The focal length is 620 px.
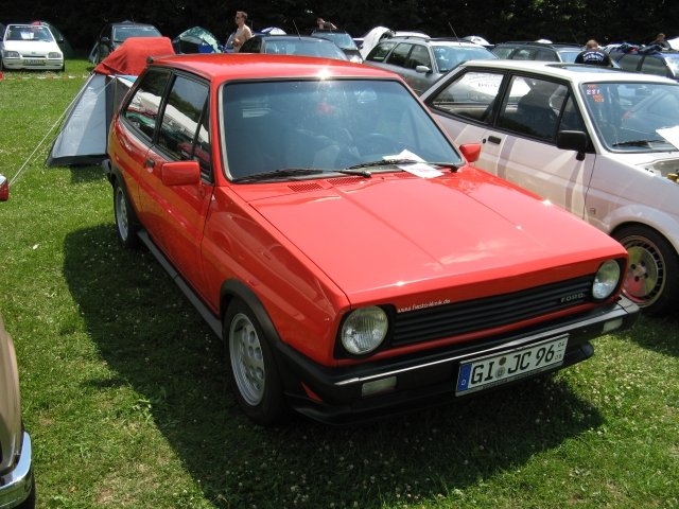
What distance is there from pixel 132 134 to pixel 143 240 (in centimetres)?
84

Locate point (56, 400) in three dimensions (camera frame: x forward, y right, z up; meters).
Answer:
(3.34, -1.52, -0.78)

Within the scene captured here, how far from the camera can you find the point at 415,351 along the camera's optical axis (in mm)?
2588

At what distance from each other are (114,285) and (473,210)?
286 centimetres

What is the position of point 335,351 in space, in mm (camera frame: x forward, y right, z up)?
(2449, -15, -383)

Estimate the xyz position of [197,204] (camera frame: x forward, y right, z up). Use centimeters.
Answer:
(344, -78, 28)

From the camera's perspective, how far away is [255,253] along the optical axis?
287cm

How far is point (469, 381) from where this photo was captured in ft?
8.76

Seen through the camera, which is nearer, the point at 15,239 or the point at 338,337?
the point at 338,337

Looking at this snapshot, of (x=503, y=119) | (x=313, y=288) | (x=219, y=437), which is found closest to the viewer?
(x=313, y=288)

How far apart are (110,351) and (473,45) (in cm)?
1078

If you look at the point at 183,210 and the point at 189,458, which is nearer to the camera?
the point at 189,458

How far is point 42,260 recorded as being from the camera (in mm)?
5152

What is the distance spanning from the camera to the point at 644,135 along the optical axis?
4879 mm

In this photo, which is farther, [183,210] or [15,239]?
[15,239]

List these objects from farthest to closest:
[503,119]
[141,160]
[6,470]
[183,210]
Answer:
[503,119] > [141,160] > [183,210] > [6,470]

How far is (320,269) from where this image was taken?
254cm

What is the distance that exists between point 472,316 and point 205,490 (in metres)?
1.39

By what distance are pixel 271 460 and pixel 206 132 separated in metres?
1.80

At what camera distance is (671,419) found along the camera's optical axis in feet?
10.8

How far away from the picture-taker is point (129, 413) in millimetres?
3232

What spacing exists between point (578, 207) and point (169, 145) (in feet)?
10.0

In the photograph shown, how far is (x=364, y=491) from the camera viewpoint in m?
2.71
